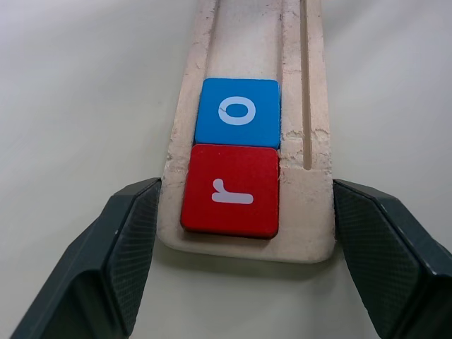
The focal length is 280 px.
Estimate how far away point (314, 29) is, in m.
0.14
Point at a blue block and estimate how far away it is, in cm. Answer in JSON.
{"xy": [239, 109], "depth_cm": 10.8}
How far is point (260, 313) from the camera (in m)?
0.09
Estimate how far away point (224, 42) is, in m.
0.14
